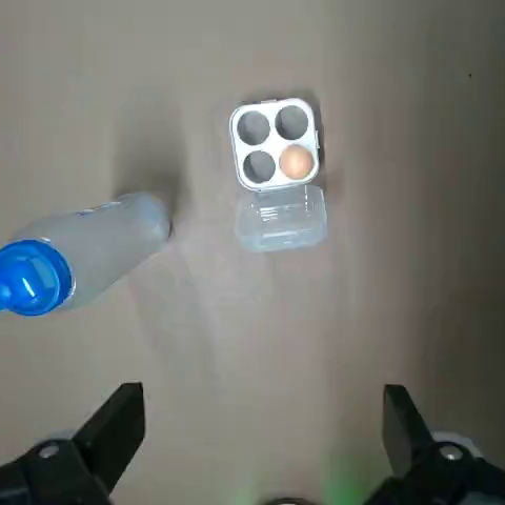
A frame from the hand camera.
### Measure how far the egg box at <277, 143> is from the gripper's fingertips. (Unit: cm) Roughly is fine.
39cm

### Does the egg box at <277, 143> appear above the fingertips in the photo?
yes

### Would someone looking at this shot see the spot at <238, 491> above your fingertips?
no

